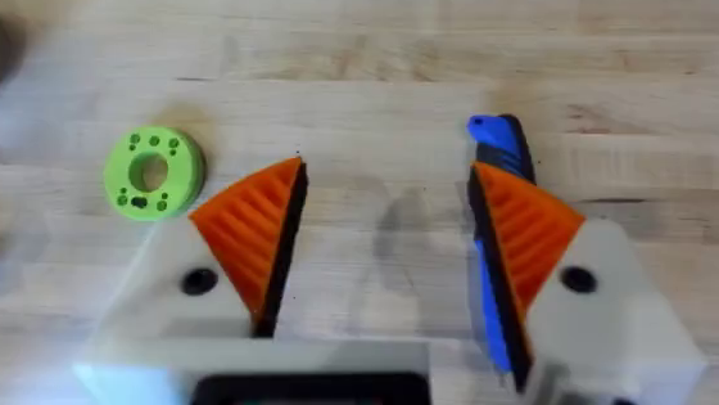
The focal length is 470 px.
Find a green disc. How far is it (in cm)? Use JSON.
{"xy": [154, 145], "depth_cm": 44.0}
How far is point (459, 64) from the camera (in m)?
0.44
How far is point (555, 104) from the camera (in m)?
0.42
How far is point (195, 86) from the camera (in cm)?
45.9
